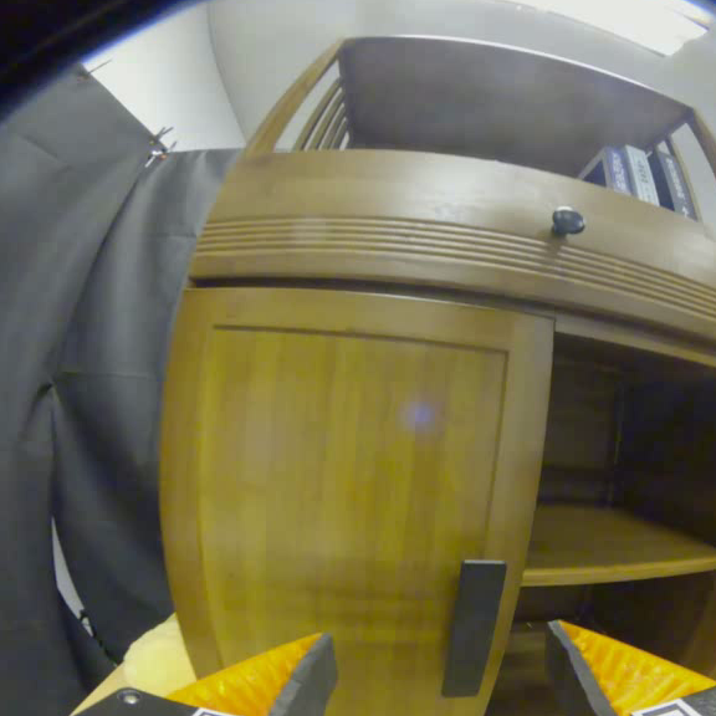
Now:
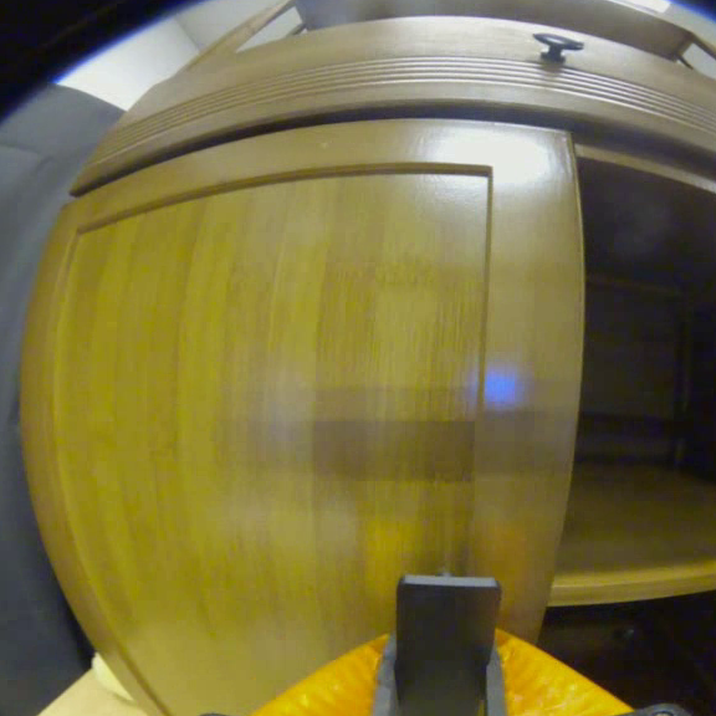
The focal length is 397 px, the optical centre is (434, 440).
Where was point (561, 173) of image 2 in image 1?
[543, 345]
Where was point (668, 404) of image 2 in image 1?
[603, 457]
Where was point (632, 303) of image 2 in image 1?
[580, 377]
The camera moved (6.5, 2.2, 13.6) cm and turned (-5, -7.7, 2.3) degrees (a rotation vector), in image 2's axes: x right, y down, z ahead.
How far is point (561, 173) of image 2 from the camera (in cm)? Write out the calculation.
In image 1: (543, 345)
Lens distortion: too large to triangulate
Depth by eye ≈ 11.8 cm
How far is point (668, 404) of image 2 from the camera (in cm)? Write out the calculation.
In image 1: (603, 457)
Lens distortion: too large to triangulate
Depth by eye ≈ 50.7 cm
